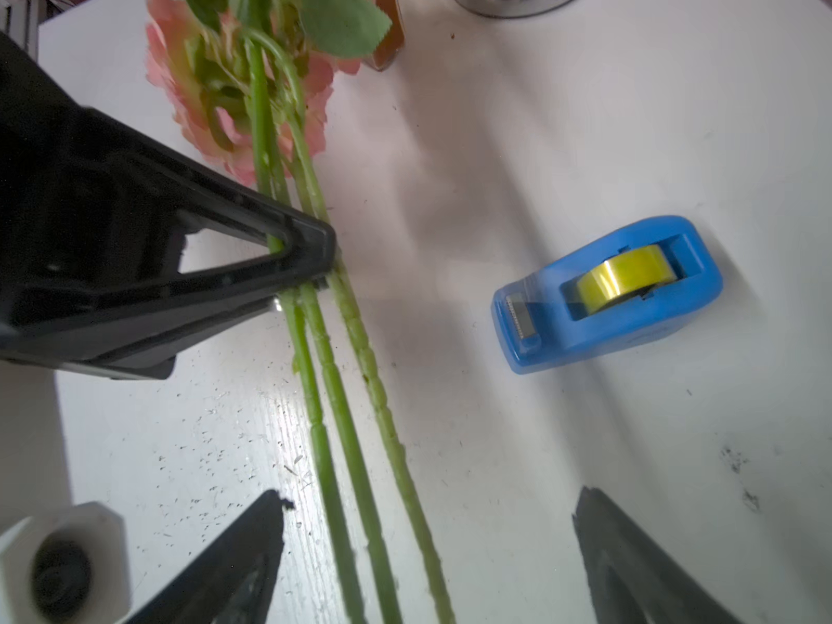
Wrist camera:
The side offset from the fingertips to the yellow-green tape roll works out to 9.6 cm right.
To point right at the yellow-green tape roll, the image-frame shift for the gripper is up.
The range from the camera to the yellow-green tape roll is 17.9 cm.
